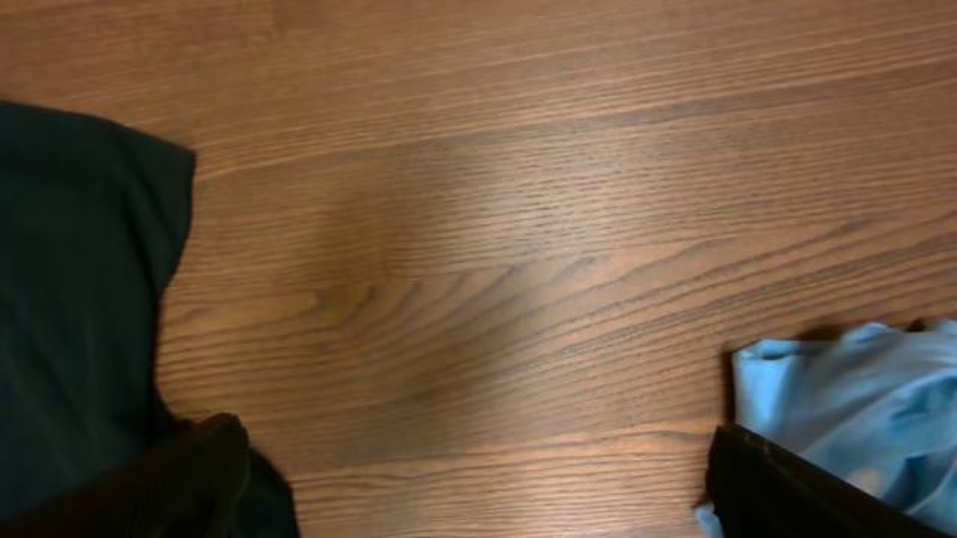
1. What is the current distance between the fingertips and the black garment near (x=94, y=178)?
0.338 m.
